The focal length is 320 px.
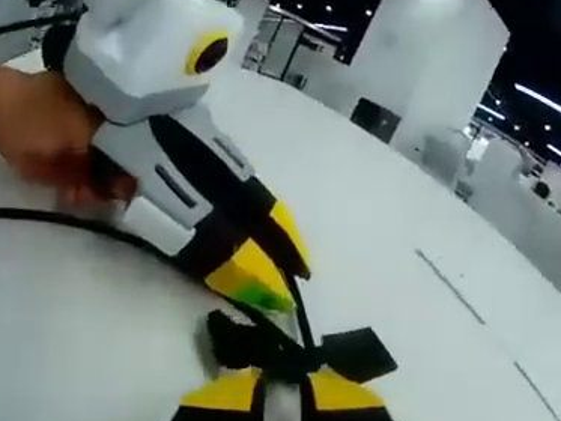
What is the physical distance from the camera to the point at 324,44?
5724 mm

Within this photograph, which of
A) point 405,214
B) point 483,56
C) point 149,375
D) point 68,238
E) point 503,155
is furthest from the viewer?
point 483,56

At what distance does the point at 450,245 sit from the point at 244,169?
1.182 feet

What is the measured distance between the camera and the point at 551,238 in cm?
67.9

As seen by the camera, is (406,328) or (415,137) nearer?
(406,328)

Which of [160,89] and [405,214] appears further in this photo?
[405,214]

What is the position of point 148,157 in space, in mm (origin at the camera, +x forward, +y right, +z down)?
(136, -61, -25)

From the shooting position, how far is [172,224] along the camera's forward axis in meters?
0.134

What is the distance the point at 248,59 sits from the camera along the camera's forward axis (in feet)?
21.832

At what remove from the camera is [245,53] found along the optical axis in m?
6.665

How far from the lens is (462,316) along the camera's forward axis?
255 mm

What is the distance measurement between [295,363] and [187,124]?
0.142 meters

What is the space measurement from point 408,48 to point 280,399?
306.5 centimetres

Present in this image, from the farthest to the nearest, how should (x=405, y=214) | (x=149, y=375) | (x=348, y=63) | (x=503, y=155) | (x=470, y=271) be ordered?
1. (x=348, y=63)
2. (x=503, y=155)
3. (x=405, y=214)
4. (x=470, y=271)
5. (x=149, y=375)

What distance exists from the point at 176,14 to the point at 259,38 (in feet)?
24.223

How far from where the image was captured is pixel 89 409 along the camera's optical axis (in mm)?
84

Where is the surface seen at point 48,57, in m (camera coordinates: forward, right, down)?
(0.131, -0.134, -0.090)

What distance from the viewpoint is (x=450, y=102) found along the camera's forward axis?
2.640 meters

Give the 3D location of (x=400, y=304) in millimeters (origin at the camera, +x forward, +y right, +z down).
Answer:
(233, 97, 75)

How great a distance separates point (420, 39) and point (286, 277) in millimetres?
2984

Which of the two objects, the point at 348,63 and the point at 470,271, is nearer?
the point at 470,271

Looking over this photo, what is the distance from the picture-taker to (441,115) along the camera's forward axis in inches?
105.72

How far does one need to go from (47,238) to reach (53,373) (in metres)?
0.085
